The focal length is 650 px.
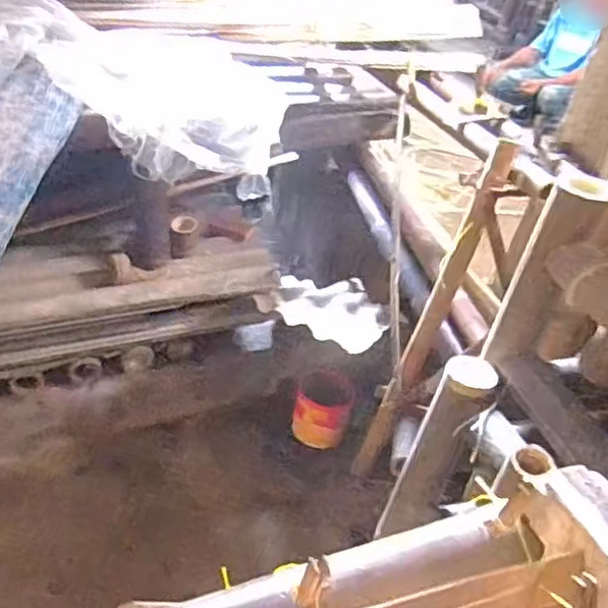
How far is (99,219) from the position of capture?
1.524 meters

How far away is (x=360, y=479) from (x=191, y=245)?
722 millimetres

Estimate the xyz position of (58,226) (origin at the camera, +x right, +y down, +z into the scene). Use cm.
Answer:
(-57.2, -18.1, 146.8)

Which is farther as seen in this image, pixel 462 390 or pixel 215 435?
pixel 215 435

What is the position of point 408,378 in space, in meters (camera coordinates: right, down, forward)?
(0.249, 0.180, 1.607)

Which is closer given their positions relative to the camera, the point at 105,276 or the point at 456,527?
the point at 456,527

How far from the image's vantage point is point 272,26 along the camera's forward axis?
170.8cm

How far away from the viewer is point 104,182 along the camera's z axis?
1.492m

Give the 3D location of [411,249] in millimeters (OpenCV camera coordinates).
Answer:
(293, -152, 1843)

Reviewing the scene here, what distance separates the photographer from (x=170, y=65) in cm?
145.3

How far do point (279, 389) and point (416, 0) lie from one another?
1226 millimetres

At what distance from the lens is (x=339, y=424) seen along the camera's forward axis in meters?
1.711

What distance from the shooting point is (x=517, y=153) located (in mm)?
1349

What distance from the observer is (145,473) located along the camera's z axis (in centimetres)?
158.8

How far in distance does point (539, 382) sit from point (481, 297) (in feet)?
1.953

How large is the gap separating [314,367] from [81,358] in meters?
0.595

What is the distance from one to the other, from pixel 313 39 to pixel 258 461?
3.737 feet

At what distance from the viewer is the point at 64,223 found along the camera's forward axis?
1473mm

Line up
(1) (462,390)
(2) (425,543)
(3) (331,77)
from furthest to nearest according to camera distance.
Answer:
(3) (331,77) → (1) (462,390) → (2) (425,543)

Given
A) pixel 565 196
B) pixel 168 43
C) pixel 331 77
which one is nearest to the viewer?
pixel 565 196

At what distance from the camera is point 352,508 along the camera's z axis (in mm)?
1667

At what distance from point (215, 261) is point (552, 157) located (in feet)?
2.538

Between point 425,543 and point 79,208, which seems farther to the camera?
point 79,208
